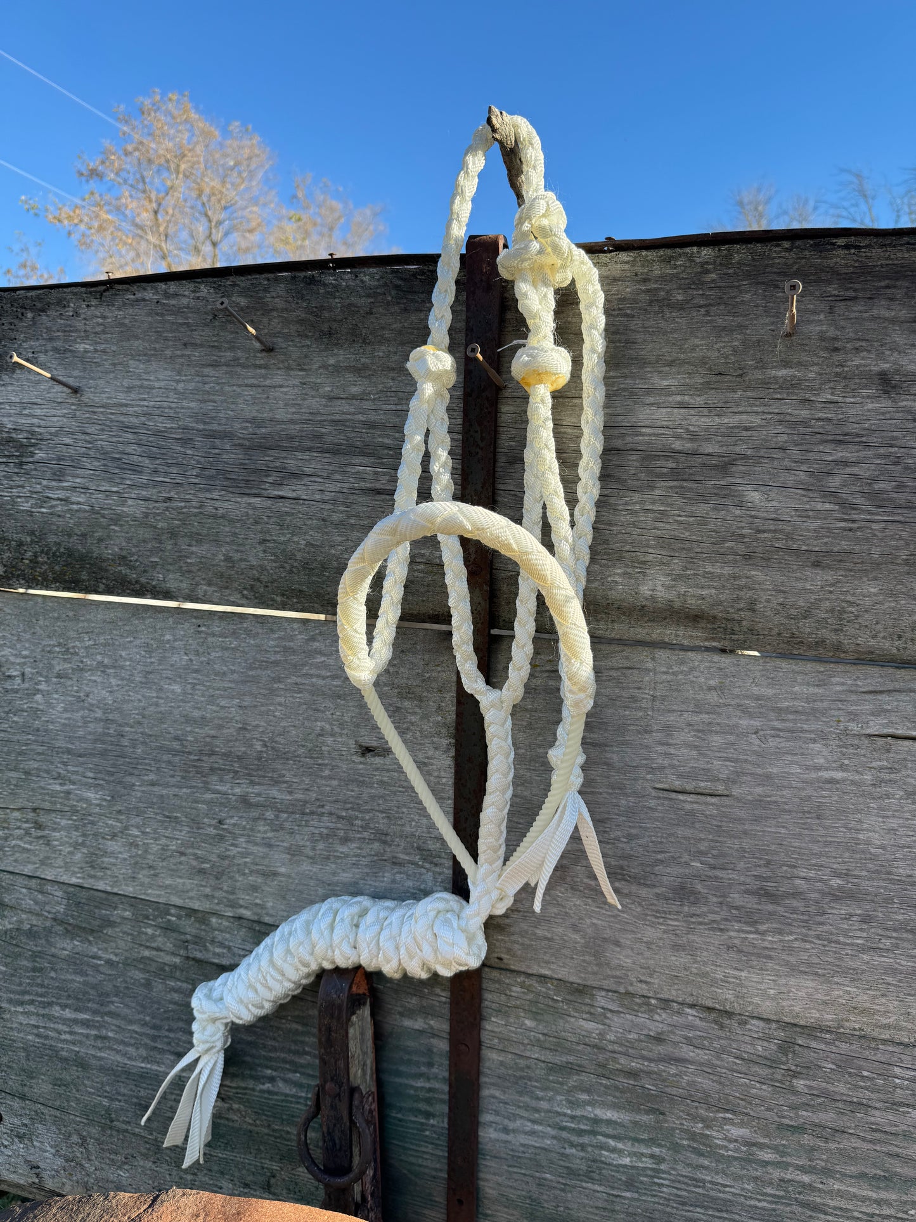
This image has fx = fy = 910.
Give me the range from the camera to the rope knot seen at (540, 242). Give it in cm. Return JSON. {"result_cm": 69}
Give me the range from the camera to the metal ring. Give it in cm. Return JSON. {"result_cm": 73}
Give me the range from the camera to point (336, 399). Give it in cm. Return JSON. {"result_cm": 82}
Give me the range from the camera to point (226, 879). Give it in cm. Return JSON. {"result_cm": 84}
Give me the range from the camera to point (305, 377). Give it in cm. Return JSON. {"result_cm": 83}
Give me the range from the camera to point (689, 611). Give it in cm. Return JSON. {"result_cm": 74}
how far away is the metal ring seen at (362, 1143) from point (689, 611)
Give it in cm. Return JSON. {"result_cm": 51}
